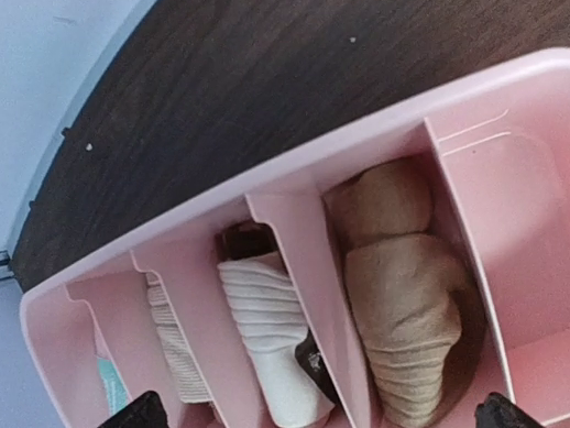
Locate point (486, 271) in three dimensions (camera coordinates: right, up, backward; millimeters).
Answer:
(96, -27, -157)

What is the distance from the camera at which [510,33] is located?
14.4cm

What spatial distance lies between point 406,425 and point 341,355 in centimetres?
4.1

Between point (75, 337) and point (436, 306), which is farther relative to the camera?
point (75, 337)

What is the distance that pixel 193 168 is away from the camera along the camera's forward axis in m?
0.222

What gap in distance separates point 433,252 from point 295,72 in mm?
119

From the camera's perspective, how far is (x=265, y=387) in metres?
0.154

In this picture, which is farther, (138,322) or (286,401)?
(138,322)

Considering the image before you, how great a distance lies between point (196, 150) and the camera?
8.66 inches

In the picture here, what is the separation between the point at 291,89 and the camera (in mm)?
193

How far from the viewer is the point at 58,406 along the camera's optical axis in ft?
0.586

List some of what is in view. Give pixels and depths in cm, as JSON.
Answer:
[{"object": "white sock", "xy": [270, 338], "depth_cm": 15.6}, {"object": "tan sock", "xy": [402, 316], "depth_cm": 13.3}, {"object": "pink tray", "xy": [528, 96], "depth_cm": 8.7}]

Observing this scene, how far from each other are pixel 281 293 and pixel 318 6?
5.97 inches

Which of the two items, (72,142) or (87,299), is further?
(72,142)

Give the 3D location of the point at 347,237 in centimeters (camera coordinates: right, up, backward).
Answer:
(2.7, -1.0, -15.8)

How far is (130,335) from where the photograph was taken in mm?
180

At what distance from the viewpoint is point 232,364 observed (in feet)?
0.519

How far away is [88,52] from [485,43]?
276 mm
